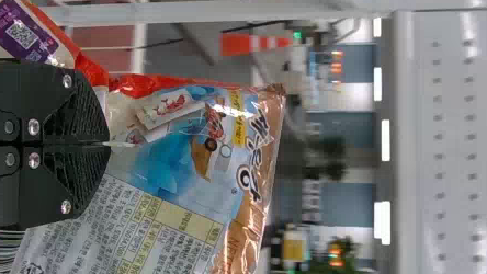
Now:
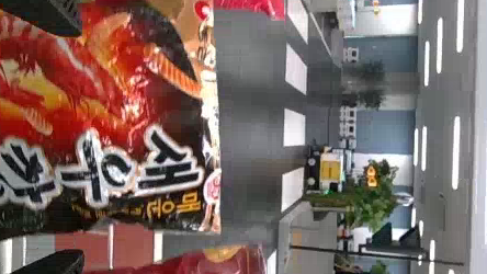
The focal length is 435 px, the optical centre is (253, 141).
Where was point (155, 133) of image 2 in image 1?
out of view
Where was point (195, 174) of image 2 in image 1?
out of view
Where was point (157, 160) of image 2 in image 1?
out of view
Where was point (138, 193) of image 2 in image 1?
out of view
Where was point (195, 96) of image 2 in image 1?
out of view
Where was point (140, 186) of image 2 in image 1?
out of view
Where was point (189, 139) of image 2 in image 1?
out of view
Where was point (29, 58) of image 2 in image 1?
out of view
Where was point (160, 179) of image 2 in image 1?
out of view
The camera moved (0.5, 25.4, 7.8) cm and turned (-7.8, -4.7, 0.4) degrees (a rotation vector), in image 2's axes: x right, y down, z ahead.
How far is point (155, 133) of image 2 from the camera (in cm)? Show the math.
Same point in image 1: out of view, so can't triangulate
Depth by eye ≈ 27.1 cm
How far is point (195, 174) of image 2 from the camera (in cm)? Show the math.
Same point in image 1: out of view, so can't triangulate
Depth by eye ≈ 28.2 cm
